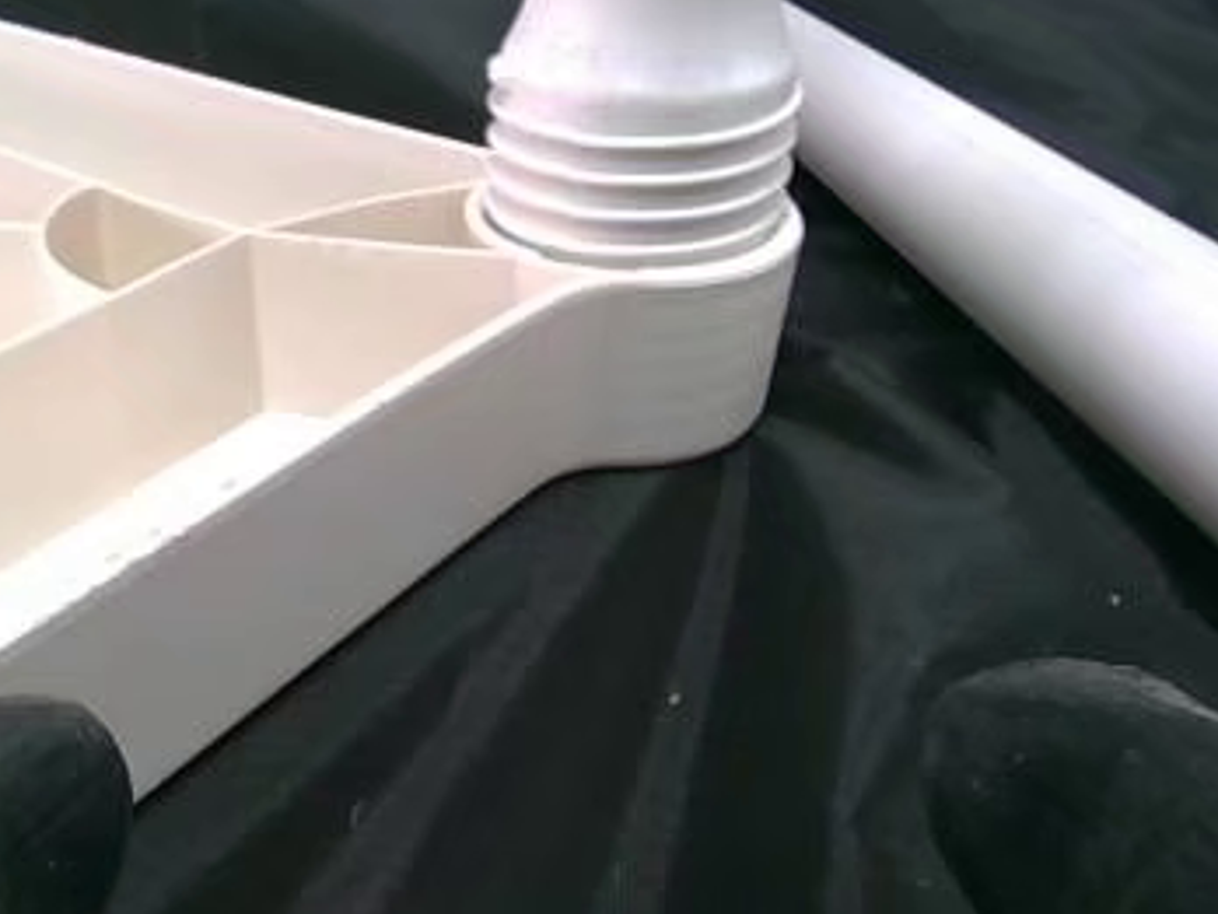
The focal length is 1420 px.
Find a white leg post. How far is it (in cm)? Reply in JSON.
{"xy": [642, 75], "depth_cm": 17.9}
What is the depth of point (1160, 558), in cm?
18.9
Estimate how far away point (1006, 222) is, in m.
0.215
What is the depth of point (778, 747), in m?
0.158
